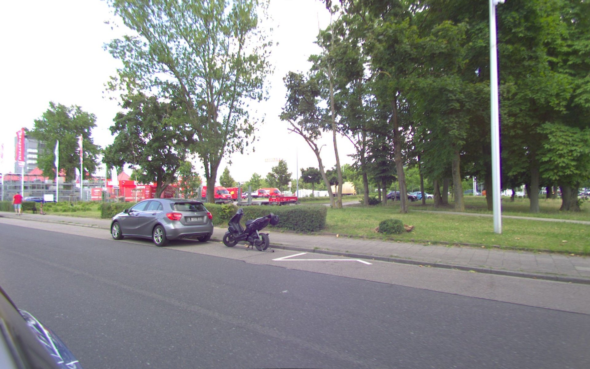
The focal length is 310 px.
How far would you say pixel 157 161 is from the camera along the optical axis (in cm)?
2725

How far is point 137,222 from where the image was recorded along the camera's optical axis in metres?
9.86

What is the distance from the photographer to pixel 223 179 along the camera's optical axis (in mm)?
57245

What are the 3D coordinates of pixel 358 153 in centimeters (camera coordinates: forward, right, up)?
(2859, 638, 268)

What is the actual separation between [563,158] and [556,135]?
113cm

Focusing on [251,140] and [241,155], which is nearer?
[251,140]

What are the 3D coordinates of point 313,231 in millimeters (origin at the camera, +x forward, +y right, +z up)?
(10985, 820, -1669)

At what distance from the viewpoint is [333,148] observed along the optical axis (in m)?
25.8

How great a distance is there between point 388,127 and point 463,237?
33.0 ft

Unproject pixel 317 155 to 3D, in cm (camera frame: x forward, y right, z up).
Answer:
(2460, 221, 220)

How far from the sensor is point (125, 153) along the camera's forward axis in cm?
2705

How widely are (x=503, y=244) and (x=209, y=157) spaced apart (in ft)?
61.5

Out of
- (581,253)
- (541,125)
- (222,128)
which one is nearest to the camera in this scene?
(581,253)

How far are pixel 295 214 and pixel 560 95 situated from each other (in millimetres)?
13576

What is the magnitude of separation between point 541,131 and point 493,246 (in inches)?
588

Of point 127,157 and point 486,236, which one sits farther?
point 127,157

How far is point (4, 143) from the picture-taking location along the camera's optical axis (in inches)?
2079

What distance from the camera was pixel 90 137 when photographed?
72974 mm

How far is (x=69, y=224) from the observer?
1729cm

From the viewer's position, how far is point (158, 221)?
908 cm

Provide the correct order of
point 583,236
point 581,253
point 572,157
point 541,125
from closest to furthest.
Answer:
point 581,253
point 583,236
point 572,157
point 541,125

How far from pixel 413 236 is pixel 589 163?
11727 millimetres

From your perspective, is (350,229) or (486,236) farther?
(350,229)
